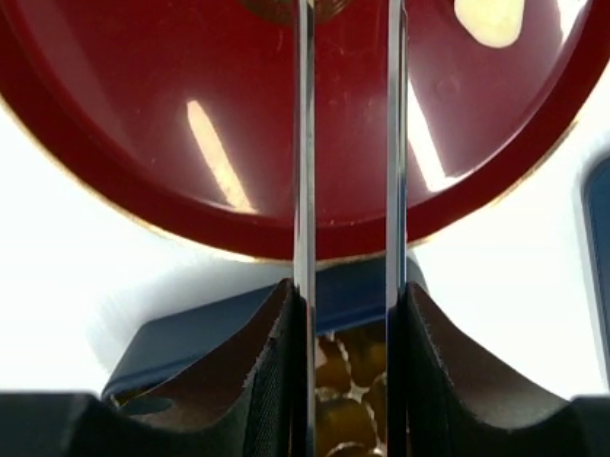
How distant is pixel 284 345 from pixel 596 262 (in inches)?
10.39

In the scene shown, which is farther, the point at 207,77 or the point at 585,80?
the point at 207,77

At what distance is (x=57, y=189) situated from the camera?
323mm

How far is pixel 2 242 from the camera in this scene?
0.34 meters

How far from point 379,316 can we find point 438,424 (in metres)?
0.20

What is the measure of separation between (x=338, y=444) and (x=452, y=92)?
20.7 cm

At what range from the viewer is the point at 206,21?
0.27 m

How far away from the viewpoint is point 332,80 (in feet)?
0.91

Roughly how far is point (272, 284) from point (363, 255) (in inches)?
2.61

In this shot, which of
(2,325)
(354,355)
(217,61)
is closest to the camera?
(217,61)

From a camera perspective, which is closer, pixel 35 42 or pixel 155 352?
pixel 35 42

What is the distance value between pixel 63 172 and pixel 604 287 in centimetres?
29.7

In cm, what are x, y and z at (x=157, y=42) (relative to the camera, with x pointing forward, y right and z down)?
(27.9, -7.0, -8.9)

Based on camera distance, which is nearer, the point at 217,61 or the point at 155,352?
the point at 217,61

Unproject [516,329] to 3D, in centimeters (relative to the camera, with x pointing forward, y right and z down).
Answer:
(33.5, 12.8, 6.1)

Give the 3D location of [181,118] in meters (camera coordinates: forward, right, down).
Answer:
(0.294, -0.062, -0.055)

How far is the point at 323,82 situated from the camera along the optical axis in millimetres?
278

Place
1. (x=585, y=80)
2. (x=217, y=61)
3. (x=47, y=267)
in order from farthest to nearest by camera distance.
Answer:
(x=47, y=267) > (x=217, y=61) > (x=585, y=80)

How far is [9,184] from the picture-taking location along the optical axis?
12.75 inches

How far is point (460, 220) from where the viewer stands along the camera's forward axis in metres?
0.28

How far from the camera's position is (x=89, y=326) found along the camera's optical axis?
362 millimetres

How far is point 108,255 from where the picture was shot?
338mm

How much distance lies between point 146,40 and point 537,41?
185 mm
